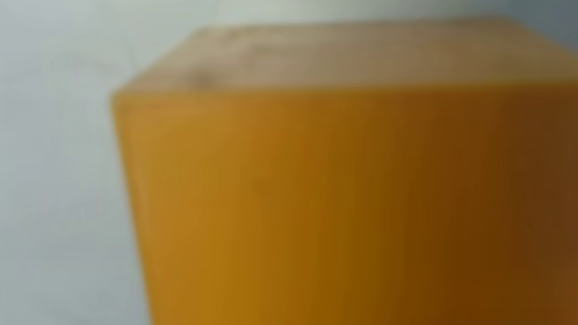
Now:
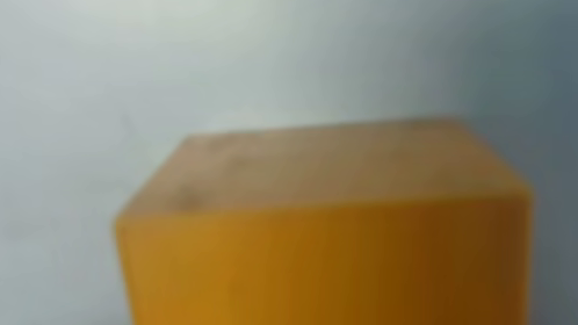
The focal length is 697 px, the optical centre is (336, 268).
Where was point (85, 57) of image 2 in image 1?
out of view
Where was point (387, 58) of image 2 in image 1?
out of view
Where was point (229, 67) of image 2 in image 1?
out of view
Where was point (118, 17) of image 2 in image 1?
out of view
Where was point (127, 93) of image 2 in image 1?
out of view
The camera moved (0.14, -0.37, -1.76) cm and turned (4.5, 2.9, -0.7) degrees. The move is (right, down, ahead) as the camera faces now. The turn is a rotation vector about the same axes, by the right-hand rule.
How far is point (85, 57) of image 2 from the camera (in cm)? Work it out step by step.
Match in image 1: out of view, so can't triangulate
Depth by eye ~ 9.8 cm
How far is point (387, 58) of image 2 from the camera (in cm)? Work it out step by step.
Match in image 1: out of view, so can't triangulate
Depth by eye ~ 10.1 cm
